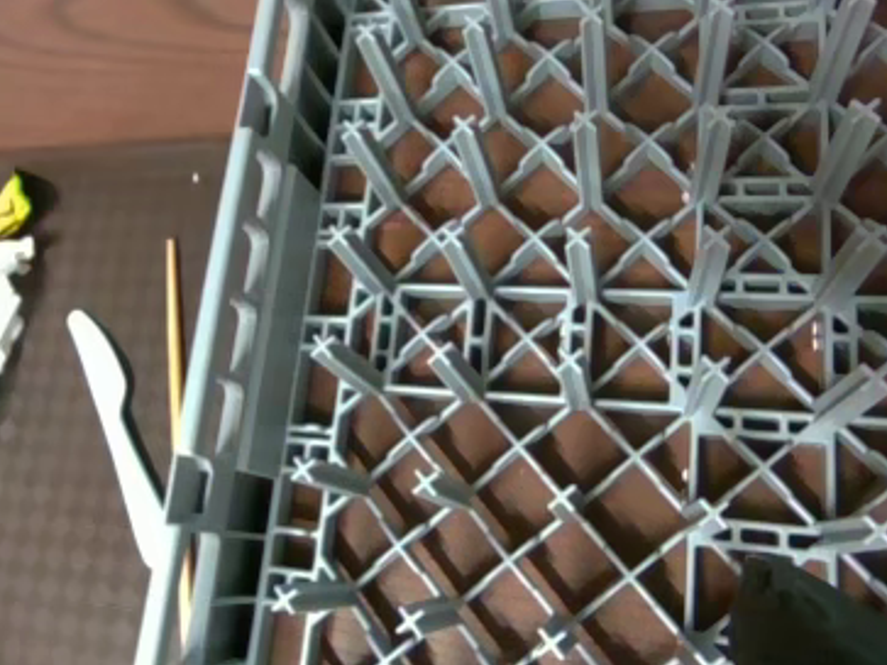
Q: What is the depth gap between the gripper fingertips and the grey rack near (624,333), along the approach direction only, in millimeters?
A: 275 mm
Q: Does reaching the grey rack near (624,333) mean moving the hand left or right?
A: right
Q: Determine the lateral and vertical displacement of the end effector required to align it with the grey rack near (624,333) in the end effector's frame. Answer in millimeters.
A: 125 mm right, then 87 mm down
